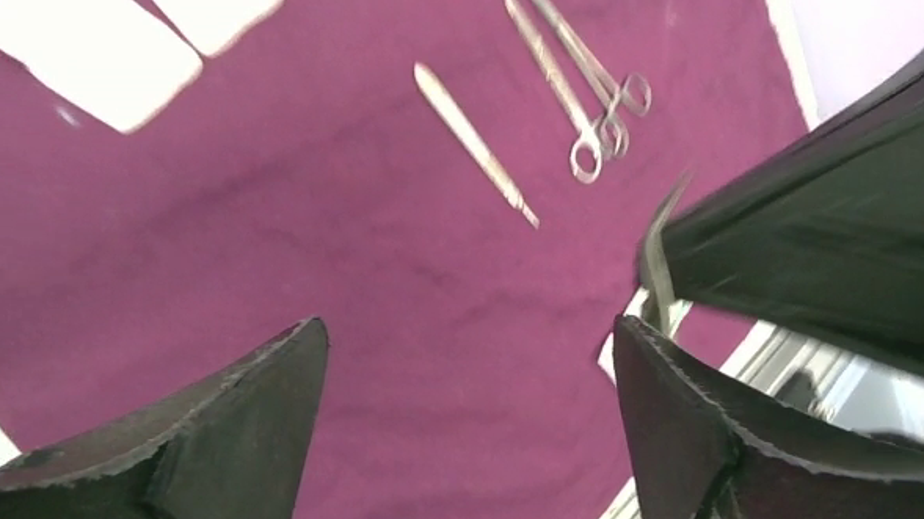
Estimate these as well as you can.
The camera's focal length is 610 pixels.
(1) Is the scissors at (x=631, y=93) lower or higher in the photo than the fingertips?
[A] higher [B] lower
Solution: [A]
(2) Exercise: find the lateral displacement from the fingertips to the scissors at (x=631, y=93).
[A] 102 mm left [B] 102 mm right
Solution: [B]
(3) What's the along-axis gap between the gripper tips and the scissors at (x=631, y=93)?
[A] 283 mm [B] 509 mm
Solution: [A]
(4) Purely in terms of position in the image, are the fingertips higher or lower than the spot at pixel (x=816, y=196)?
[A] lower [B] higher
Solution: [A]
